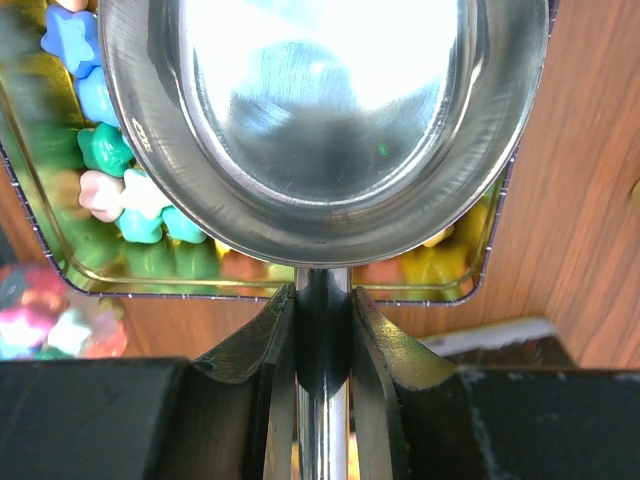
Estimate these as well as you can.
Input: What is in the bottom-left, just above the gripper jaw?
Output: A blurry pile of colorful pieces
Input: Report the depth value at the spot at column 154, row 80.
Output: 4.3 inches
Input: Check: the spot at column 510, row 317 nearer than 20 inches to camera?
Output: yes
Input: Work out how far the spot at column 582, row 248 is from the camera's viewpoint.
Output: 8.2 inches
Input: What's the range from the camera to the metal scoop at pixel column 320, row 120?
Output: 4.5 inches
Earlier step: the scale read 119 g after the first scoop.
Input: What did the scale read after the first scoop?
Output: 119 g
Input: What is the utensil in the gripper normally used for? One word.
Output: Scooping
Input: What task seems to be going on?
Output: The gripper is holding a metal utensil over a tray of small colorful pieces, seemingly to scoop them.
